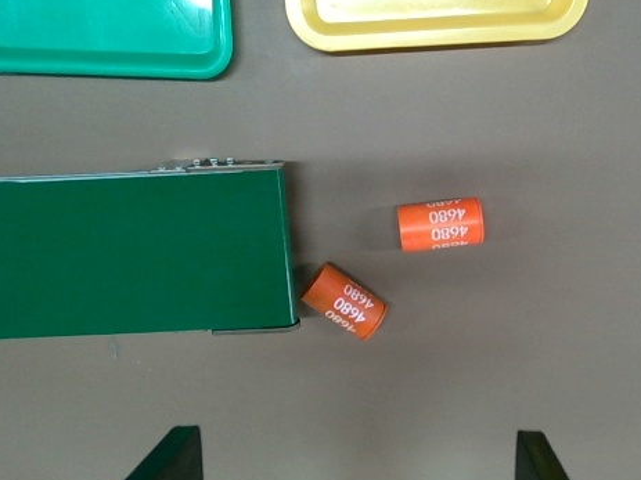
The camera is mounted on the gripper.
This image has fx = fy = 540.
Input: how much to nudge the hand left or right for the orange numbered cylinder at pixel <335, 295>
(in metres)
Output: Estimate: 0.049 m left.
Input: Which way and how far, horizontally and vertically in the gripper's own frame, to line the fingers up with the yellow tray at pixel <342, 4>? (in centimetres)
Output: Move the gripper 3.8 cm left and 24.3 cm up.
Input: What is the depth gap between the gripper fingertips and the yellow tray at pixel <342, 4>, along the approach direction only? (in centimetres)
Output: Around 35.3 cm forward.
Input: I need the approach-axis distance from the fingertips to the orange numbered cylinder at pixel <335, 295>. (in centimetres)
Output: Roughly 37.2 cm.
